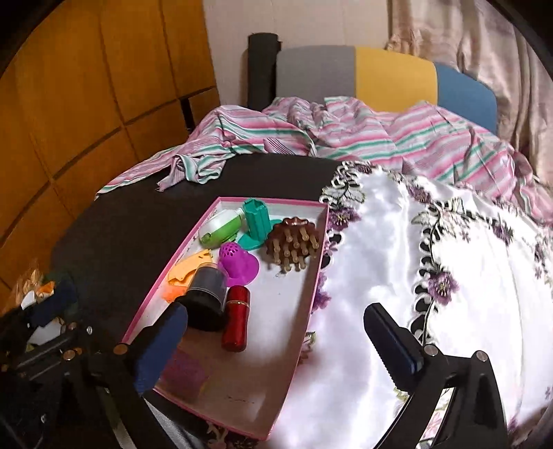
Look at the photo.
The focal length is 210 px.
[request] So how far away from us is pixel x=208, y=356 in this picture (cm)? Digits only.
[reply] 19.3
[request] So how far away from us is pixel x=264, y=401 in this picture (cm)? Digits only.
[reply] 15.7
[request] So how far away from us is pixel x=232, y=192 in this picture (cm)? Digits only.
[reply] 40.5
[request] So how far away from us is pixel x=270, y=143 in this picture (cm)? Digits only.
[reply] 56.5
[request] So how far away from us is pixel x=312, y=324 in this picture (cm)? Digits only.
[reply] 20.9
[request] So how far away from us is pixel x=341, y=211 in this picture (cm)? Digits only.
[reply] 32.4
